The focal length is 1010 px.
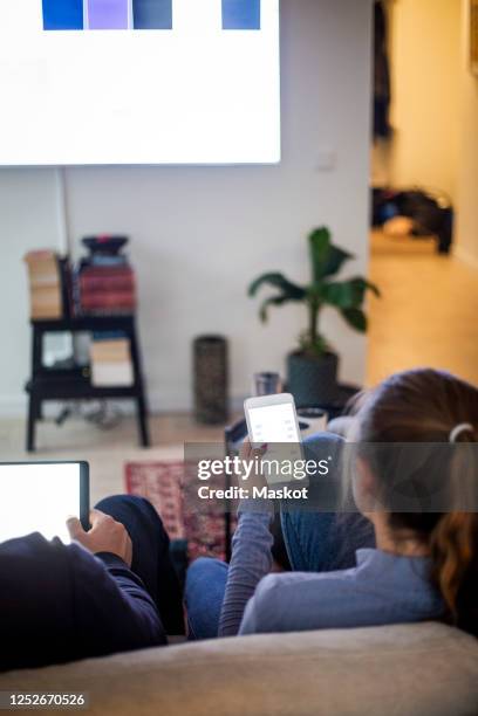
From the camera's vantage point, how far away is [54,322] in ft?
12.2

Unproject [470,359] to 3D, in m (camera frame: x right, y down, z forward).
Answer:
(1.09, 0.01, 4.76)

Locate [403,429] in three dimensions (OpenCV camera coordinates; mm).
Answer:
(199, 87, 1229)

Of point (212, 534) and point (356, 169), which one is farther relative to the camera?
point (356, 169)

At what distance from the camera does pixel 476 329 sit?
5324mm

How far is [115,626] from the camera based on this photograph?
1.28m

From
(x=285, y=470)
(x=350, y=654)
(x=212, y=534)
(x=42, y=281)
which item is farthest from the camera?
(x=42, y=281)

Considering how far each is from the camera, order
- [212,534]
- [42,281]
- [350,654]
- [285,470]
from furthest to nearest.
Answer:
[42,281], [212,534], [285,470], [350,654]

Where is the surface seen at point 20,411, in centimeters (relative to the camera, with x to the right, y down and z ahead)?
(-91, 22, 421)

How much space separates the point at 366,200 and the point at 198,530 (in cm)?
163

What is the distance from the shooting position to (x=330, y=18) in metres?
3.84

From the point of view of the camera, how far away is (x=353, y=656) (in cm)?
119

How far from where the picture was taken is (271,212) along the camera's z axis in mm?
4047

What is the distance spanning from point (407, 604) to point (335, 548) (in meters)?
0.44

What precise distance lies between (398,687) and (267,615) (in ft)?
0.62

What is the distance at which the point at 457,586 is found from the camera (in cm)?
122

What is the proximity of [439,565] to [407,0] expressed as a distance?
24.4 feet

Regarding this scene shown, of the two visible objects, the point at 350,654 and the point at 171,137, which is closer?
the point at 350,654

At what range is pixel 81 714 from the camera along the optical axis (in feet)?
3.80

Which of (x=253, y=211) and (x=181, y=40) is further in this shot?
(x=253, y=211)

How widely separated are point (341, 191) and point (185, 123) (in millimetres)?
802

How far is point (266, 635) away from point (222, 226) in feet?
9.67

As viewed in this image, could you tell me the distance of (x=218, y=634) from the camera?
1543 millimetres
